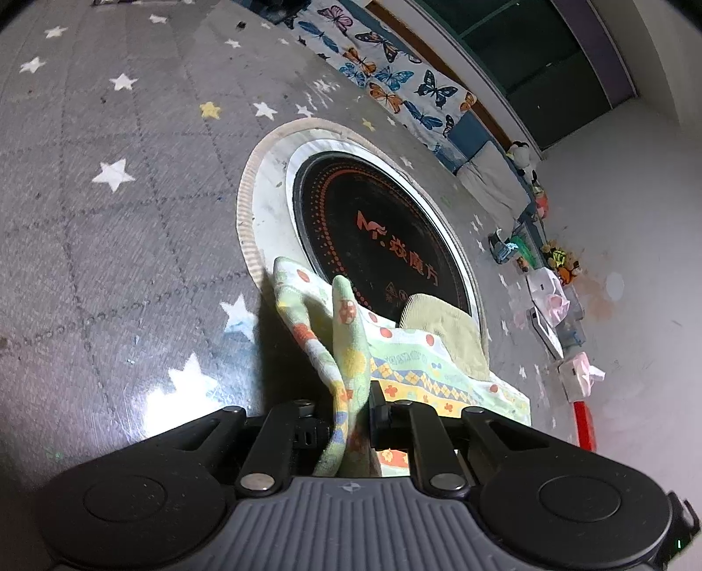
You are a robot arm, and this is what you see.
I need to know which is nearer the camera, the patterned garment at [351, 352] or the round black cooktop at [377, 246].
The patterned garment
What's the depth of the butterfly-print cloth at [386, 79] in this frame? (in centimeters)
146.6 centimeters
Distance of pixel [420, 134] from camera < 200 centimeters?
Yes
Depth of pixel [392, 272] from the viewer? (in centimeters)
28.0 centimeters
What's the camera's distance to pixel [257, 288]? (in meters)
0.172 meters
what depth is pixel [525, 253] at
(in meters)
1.961 meters
